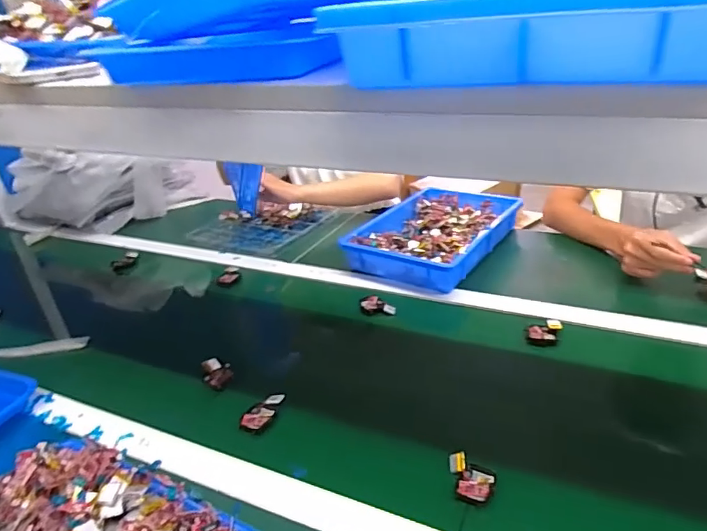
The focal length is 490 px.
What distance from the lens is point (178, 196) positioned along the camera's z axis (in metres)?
1.355

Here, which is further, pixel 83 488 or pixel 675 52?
pixel 83 488

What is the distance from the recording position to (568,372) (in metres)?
1.137

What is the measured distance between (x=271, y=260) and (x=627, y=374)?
814 millimetres

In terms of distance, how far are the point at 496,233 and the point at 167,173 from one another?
0.844m

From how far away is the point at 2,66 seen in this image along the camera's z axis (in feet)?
1.821

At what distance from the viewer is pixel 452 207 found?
3.571 ft

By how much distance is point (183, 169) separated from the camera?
1.337 meters

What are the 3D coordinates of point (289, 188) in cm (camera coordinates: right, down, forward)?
(-13.5, -16.3, 105.8)

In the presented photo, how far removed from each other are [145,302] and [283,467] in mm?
878

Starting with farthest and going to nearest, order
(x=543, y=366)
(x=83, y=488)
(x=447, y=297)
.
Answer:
1. (x=543, y=366)
2. (x=447, y=297)
3. (x=83, y=488)

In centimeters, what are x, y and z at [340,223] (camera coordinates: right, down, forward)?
(-2.7, -9.9, 114.8)

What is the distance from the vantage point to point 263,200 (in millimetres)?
1213

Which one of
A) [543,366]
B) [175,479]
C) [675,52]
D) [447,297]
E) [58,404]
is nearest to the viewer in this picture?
[675,52]

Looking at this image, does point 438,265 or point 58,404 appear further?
point 438,265

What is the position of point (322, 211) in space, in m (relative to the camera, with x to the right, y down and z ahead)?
(-0.072, -0.132, 1.200)

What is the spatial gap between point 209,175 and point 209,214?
4.59 inches

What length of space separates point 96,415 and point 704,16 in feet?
2.445

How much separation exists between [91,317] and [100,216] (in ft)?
1.336

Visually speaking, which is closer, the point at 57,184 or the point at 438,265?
the point at 438,265

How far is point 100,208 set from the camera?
47.74 inches

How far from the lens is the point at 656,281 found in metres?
0.777

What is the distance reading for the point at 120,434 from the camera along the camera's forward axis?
2.101 feet
